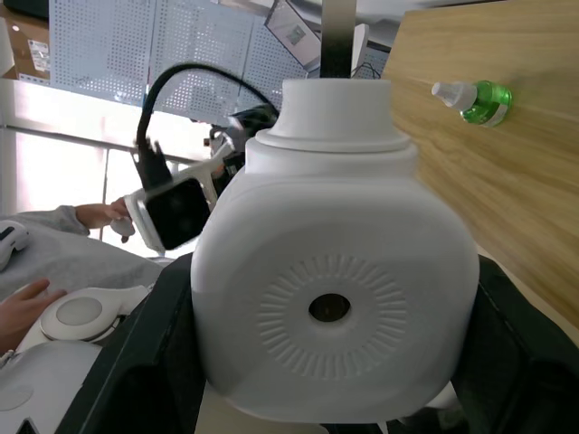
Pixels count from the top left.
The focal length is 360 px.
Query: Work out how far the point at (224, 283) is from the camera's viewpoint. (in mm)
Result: Relative to the camera, the point at (224, 283) sits at a depth of 66 millimeters.
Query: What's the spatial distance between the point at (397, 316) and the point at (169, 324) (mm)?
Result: From the point at (397, 316) to the point at (169, 324) it is 44 millimeters.
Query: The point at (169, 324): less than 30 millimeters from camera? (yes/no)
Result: no
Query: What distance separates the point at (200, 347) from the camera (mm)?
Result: The z-distance from the camera to the point at (200, 347) is 74 millimeters.
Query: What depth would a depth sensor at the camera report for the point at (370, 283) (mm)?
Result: Along the camera's viewing axis, the point at (370, 283) is 68 millimeters out.
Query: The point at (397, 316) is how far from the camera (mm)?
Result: Seen from the camera, the point at (397, 316) lies at a depth of 70 millimeters.
